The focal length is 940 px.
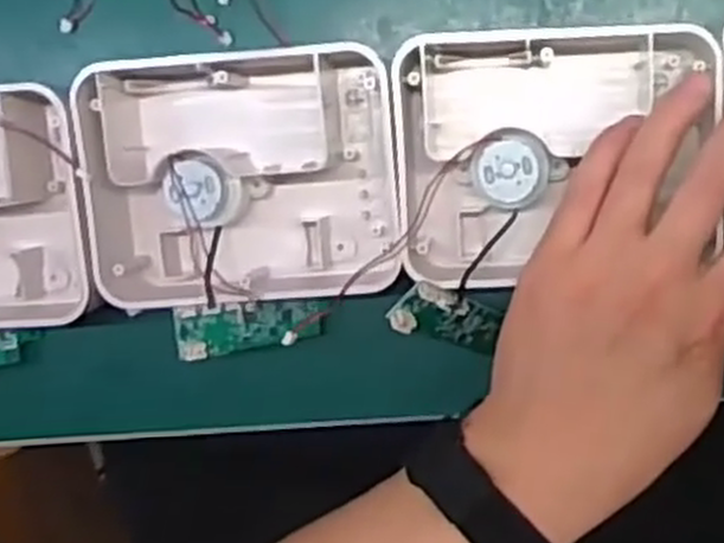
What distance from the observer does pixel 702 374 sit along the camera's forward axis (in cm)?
32.3

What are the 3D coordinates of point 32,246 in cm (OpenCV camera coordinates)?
(-14.5, -1.1, 44.3)

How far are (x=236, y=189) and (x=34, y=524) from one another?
676 millimetres

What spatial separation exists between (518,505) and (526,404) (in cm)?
3.6

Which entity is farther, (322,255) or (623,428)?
(322,255)

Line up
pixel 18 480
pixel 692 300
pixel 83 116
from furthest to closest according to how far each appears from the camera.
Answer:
pixel 18 480 > pixel 83 116 > pixel 692 300

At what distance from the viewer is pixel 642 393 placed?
0.320 m

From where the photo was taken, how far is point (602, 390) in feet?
1.067

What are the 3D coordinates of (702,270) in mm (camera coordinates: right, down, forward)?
(121, 0, 324)

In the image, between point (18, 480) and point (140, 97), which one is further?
point (18, 480)

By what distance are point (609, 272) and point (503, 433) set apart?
2.80 inches

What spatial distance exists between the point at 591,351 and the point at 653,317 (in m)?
0.025

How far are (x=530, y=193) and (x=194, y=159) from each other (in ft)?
0.443

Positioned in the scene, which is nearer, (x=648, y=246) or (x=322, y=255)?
(x=648, y=246)

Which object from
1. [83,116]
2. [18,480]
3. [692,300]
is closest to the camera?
[692,300]

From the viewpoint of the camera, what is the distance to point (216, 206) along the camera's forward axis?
39.9cm

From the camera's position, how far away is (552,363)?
334 mm

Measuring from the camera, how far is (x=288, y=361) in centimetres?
44.4

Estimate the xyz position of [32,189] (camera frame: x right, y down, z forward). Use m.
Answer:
(-0.137, -0.035, 0.421)

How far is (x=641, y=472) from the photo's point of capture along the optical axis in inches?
12.99

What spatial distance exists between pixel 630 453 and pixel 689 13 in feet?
0.614

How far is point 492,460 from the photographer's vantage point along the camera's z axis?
34.0 cm

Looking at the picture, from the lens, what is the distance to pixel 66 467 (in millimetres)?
967
